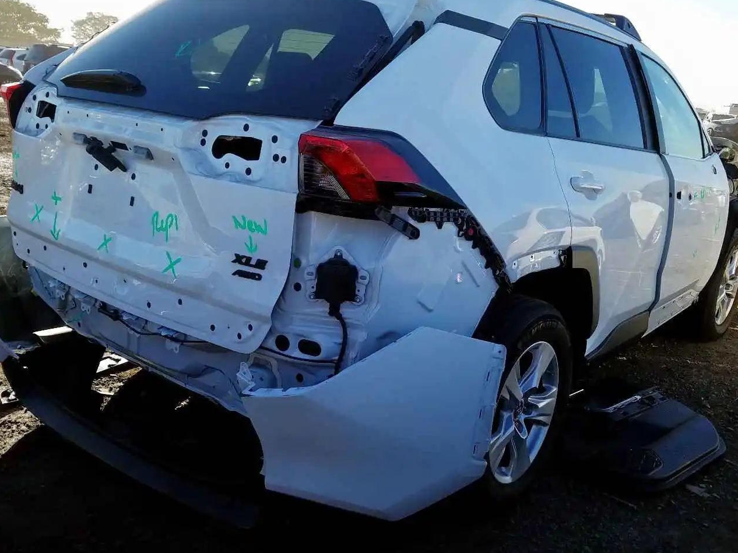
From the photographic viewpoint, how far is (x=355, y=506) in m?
2.26

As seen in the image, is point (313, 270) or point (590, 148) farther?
point (590, 148)

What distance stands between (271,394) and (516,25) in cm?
174

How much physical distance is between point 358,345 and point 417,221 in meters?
0.41

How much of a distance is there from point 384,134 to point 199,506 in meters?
1.30

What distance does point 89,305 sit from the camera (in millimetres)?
2781

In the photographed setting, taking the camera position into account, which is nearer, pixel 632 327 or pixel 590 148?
pixel 590 148

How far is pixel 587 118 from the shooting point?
3.32 metres

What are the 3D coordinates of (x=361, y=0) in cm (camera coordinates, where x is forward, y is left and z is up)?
(256, 3, 94)

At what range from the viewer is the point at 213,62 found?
266cm

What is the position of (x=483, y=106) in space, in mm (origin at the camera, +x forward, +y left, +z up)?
(2580, -392, 581)

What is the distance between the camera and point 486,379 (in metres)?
2.25

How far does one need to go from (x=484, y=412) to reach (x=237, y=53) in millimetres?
1508

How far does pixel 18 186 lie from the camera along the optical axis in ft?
9.85

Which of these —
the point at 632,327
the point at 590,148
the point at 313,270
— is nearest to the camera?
the point at 313,270

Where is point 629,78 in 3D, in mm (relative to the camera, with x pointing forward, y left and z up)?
(3842, -1328, 1009)

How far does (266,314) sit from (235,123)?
0.60m

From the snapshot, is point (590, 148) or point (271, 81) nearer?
point (271, 81)

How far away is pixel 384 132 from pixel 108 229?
1.07m

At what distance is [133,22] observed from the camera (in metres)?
3.02

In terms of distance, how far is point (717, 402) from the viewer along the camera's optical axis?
434 centimetres

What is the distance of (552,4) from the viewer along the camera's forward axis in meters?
3.20

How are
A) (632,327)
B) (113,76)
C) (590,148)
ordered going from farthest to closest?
1. (632,327)
2. (590,148)
3. (113,76)
